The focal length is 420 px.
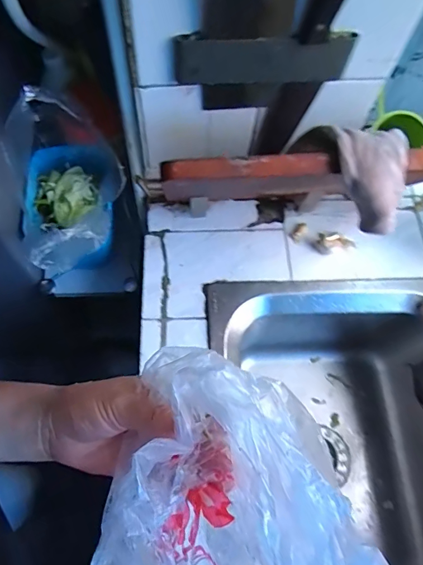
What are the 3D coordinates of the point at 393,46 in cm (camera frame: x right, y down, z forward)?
(20.2, -26.4, 47.9)

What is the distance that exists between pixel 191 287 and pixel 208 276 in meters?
0.031

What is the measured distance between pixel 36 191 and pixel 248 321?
43.6cm

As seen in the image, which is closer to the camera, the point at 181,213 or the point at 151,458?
the point at 151,458

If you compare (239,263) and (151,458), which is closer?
(151,458)

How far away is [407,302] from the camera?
64.0cm

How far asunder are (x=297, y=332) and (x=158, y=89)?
0.438m

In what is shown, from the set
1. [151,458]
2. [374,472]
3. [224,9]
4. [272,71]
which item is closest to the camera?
[151,458]

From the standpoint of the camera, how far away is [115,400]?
27.7 centimetres

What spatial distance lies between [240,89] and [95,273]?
44.7 cm

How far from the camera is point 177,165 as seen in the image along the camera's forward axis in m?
0.435

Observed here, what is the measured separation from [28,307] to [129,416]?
0.604 meters

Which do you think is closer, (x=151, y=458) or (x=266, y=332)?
(x=151, y=458)

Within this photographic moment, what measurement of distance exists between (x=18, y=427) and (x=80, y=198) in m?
0.505

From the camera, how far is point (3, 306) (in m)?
0.777

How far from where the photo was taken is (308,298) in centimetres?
64.2

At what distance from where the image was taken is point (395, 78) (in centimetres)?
66.1

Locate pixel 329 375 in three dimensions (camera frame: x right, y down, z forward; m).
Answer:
(0.221, 0.175, 0.801)

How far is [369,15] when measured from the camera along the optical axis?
436 millimetres

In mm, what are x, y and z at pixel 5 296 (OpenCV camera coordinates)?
(-397, 26, 772)

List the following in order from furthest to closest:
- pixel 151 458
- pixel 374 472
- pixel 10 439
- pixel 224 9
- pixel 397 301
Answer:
pixel 374 472 → pixel 397 301 → pixel 224 9 → pixel 10 439 → pixel 151 458

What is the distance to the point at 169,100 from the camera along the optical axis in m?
0.519

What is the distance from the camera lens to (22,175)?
0.680m
